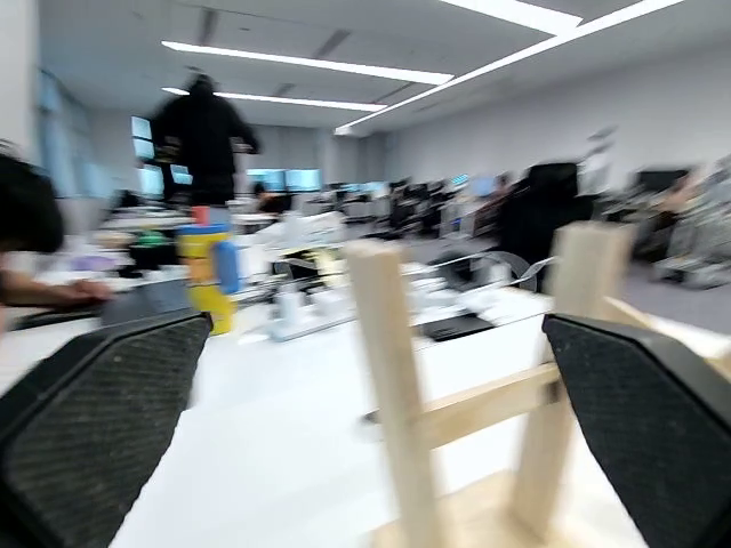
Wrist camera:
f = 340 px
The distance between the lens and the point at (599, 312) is 230mm.
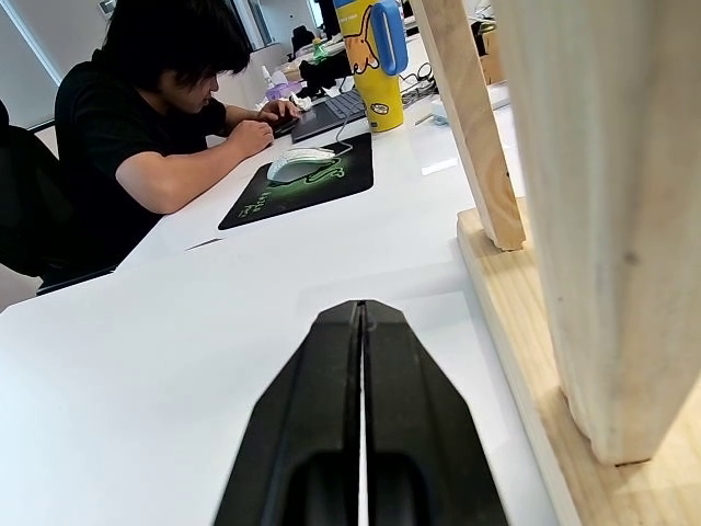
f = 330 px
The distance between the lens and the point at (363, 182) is 463mm.
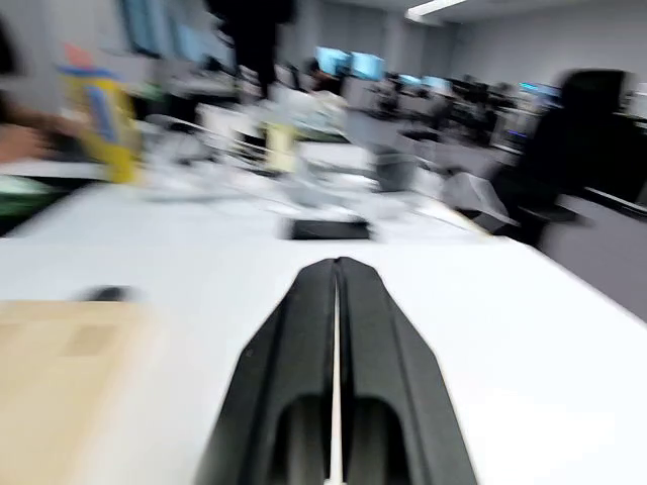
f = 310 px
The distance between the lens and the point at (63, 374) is 231mm.
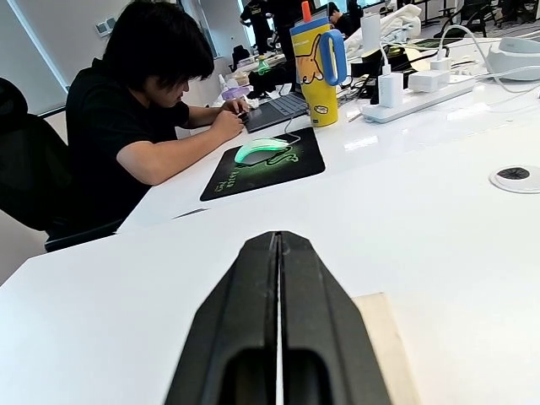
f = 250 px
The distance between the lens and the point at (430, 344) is 173mm.
